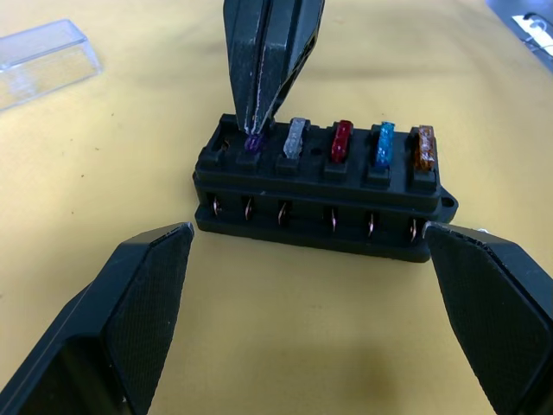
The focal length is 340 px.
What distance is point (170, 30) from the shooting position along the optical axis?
243mm

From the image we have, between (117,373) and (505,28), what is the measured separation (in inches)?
11.63

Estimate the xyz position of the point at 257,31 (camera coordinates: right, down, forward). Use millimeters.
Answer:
(-6, -56, 111)

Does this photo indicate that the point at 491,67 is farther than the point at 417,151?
Yes

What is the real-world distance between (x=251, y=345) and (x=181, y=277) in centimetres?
3.6

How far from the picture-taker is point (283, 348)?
0.11 metres

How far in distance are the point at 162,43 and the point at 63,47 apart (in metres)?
0.06

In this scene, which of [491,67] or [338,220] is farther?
[491,67]

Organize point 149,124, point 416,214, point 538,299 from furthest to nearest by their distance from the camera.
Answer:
1. point 149,124
2. point 416,214
3. point 538,299

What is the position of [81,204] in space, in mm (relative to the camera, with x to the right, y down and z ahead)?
(-86, 0, 149)

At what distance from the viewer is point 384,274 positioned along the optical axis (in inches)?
4.95

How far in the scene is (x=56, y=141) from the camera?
176mm

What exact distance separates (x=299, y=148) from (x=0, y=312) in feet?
0.40

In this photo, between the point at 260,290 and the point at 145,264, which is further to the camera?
the point at 260,290

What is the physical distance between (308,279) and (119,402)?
0.08m

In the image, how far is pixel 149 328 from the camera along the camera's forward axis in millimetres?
71

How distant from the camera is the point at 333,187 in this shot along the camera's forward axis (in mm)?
118

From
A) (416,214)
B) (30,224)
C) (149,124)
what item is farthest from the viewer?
(149,124)

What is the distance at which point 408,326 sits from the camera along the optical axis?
11.2 centimetres

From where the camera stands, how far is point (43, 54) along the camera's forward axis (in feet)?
0.67

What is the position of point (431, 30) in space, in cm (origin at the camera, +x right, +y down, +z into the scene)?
(10.7, -11.9, 23.3)

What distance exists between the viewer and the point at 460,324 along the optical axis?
0.267 feet
